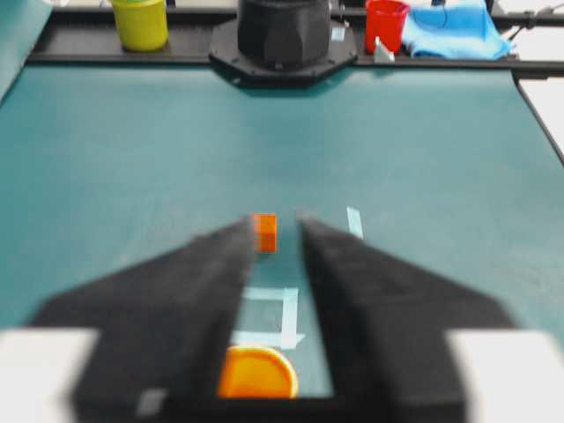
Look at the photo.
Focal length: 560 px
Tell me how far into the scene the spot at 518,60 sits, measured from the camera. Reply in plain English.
The range from the camera to the spot at 518,60 is 75.6 centimeters.
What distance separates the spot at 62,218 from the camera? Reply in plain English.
From the lens, the spot at 62,218 is about 51.5 centimeters away.
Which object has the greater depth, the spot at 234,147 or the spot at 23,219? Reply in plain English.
Comparing the spot at 23,219 and the spot at 234,147, the more distant object is the spot at 234,147.
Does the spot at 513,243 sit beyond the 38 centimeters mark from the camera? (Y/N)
Y.
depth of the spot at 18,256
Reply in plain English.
The range from the camera to the spot at 18,256 is 47.6 centimeters.
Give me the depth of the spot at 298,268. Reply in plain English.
Measured from the camera, the spot at 298,268 is 47.0 centimeters away.
